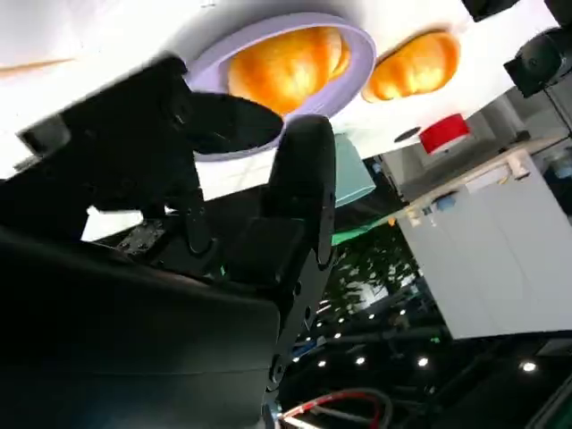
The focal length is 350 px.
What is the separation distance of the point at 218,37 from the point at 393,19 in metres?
0.16

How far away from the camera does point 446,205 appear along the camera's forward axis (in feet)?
7.63

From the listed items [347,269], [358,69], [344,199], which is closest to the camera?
[358,69]

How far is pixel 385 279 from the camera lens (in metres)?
3.83

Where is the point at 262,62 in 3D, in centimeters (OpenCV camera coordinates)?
(-1.6, -10.5, 23.5)

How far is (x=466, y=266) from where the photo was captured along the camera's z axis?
2365 millimetres

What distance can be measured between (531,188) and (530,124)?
1.113ft

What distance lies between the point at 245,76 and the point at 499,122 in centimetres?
205.9

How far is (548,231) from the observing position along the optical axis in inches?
74.43

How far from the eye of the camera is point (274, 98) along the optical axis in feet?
0.82

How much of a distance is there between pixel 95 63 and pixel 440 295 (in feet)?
9.24

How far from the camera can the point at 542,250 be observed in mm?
1950

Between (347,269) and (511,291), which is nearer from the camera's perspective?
(511,291)

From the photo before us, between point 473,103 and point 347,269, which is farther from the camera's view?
point 347,269

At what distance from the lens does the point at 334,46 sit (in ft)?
0.82

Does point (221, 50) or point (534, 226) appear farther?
point (534, 226)

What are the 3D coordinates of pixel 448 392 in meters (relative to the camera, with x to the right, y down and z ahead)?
(1.357, 1.469, 2.910)

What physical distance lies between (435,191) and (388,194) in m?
0.98

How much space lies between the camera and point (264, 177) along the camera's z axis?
602mm

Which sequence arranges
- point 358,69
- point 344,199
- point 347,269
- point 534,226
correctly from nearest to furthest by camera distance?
1. point 358,69
2. point 344,199
3. point 534,226
4. point 347,269

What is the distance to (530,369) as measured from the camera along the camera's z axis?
260.5 cm

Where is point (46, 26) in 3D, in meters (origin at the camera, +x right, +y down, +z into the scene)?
(-0.121, -0.097, 0.176)

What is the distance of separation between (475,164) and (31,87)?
7.117 ft
